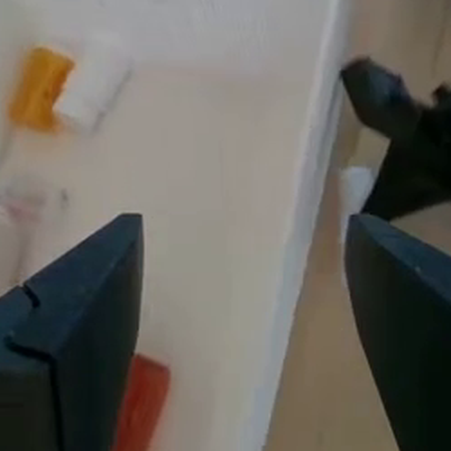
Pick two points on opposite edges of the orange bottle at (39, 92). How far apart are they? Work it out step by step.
Physical size ~ 6.9 cm
Opposite edges: (31, 128), (51, 49)
Apparent size = sqrt((51 - 31)**2 + (128 - 49)**2) = 81 px
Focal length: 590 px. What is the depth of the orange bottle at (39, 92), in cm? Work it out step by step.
Depth = focal length * physical size / apparent size = 590 * 6.9 / 81 = 50.3 cm
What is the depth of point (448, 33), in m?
0.535
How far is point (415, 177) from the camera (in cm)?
37.0
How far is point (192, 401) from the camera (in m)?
0.421
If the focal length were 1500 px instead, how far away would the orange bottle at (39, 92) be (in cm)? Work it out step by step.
Depth = focal length * physical size / apparent size = 1500 * 6.9 / 81 = 127.8 cm
